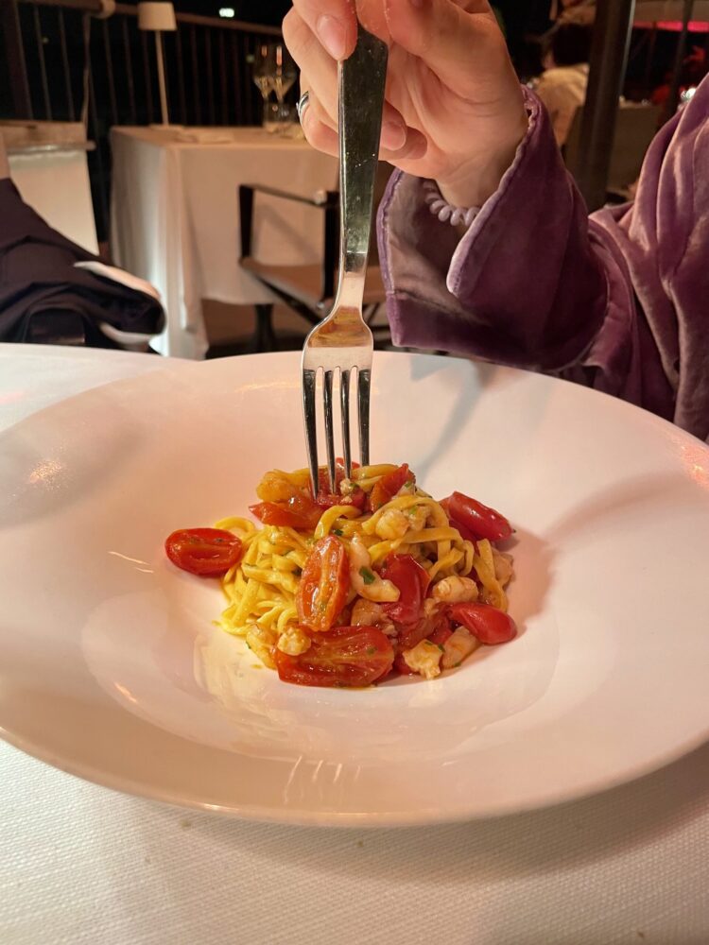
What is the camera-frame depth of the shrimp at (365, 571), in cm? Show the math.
Edges: (351, 538), (396, 601)
True span parallel to the image plane: about 2.7 cm
Span in the image = sqrt((396 - 351)^2 + (601 - 538)^2) = 77 px
Focal length: about 740 px
Distance from the camera = focal length * true span / span in the image = 740 * 2.7 / 77 = 25.9 cm
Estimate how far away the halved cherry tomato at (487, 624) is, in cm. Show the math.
Edges: (461, 603), (507, 642)
True span parallel to the image plane: about 2.1 cm
Span in the image = sqrt((507 - 461)^2 + (642 - 603)^2) = 60 px
Distance from the camera = focal length * true span / span in the image = 740 * 2.1 / 60 = 25.9 cm
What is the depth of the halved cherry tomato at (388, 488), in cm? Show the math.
Edges: (368, 506), (411, 471)
True span parallel to the image plane: about 2.3 cm
Span in the image = sqrt((411 - 368)^2 + (506 - 471)^2) = 55 px
Distance from the camera = focal length * true span / span in the image = 740 * 2.3 / 55 = 30.9 cm
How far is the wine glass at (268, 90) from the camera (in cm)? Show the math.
Edges: (259, 45), (275, 128)
True span parallel to the image plane: about 15.6 cm
Span in the image = sqrt((275 - 259)^2 + (128 - 45)^2) = 85 px
Distance from the camera = focal length * true span / span in the image = 740 * 15.6 / 85 = 135.8 cm
